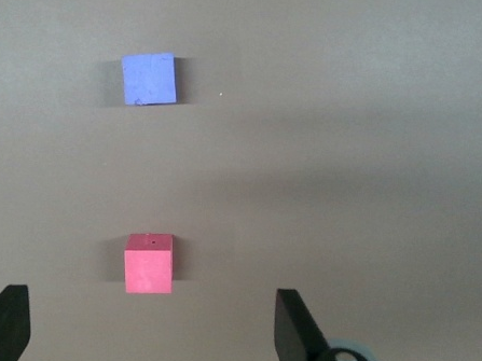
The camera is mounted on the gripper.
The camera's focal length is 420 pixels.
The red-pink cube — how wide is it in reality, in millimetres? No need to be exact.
63 millimeters or so.

